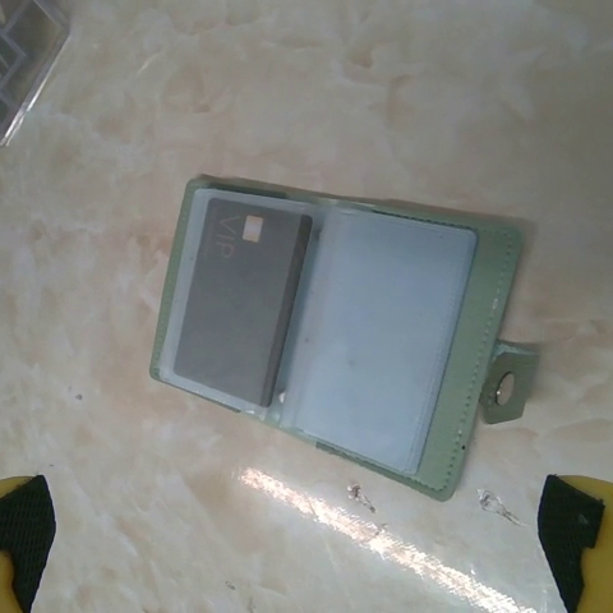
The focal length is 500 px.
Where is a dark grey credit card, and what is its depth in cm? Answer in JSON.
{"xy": [247, 273], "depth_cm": 22.8}
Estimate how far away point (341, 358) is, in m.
0.210
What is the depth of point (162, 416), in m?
0.263
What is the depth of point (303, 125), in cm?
22.6
